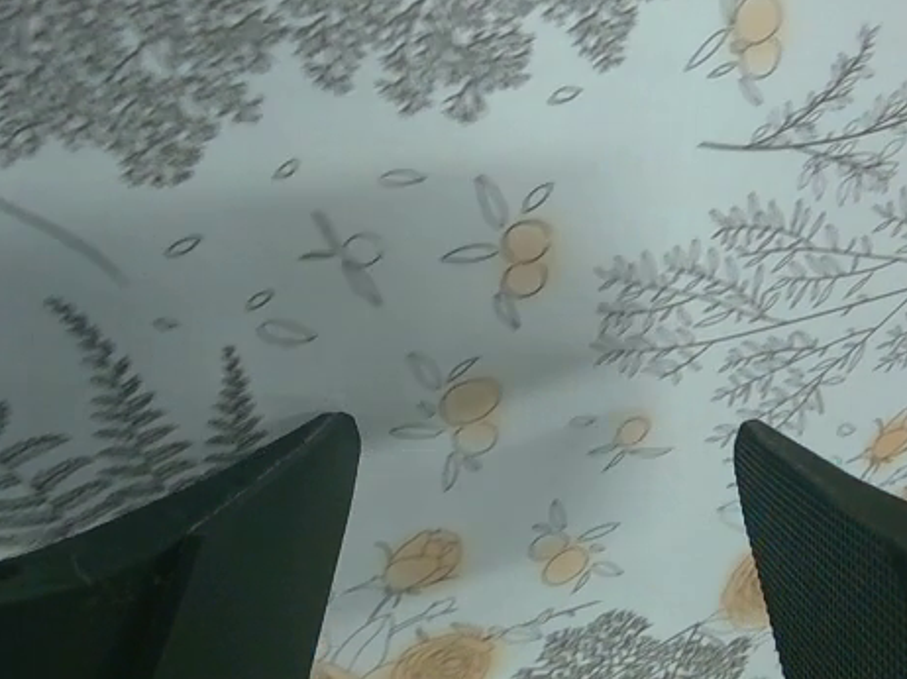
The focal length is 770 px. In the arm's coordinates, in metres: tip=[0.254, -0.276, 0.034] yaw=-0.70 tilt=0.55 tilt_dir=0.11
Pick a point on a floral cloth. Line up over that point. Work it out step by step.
Floral cloth: pixel (558, 171)
Spot straight below the gripper: (506, 388)
Error right in the image ≈ 0.011 m
Error up in the image ≈ 0.046 m
Image right, in the arm's axes = (cos(yaw), sin(yaw)) = (cos(-0.70), sin(-0.70)) = (0.765, -0.644)
Image up, in the arm's axes = (-sin(yaw), cos(yaw)) = (0.644, 0.765)
Move = error right × image right + error up × image up = 0.011 × (0.765, -0.644) + 0.046 × (0.644, 0.765) = (0.038, 0.028) m
Goal = tip + move = (0.254, -0.276) + (0.038, 0.028) = (0.292, -0.248) m
Distance to move = √(0.038² + 0.028²) = 0.047 m
Lined up already (within 0.02 m)? 0.047 ≥ 0.02, so no
